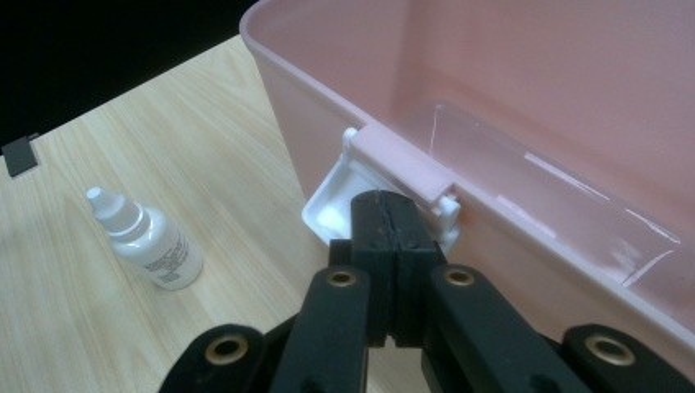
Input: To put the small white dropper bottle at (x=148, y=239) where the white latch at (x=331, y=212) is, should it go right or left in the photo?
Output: Right
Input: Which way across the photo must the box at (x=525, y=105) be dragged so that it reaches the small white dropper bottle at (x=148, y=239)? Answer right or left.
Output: Left
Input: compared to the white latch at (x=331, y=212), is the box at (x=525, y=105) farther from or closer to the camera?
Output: Farther
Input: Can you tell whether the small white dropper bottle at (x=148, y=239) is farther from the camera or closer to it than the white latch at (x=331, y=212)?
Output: Farther
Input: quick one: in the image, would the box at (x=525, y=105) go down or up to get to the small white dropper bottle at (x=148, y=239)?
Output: Down
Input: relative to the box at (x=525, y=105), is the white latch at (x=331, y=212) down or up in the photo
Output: Down
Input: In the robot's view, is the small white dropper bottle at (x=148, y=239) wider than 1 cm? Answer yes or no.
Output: Yes
